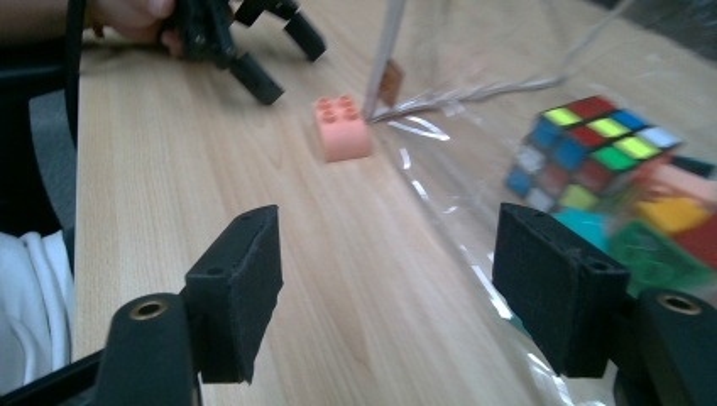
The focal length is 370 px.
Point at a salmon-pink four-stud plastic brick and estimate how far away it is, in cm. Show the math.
Position in the image: (344, 136)
Edges: (320, 132), (365, 122)
Apparent size = √((365 − 320)² + (132 − 122)²) = 46 px
Physical size ≈ 3.2 cm
Depth = focal length × physical size ÷ apparent size = 370 × 3.2 ÷ 46 = 25.7 cm
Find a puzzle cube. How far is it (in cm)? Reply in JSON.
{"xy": [591, 148], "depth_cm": 19.4}
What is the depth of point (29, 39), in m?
0.320
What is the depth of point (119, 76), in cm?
32.0
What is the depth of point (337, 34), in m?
0.396
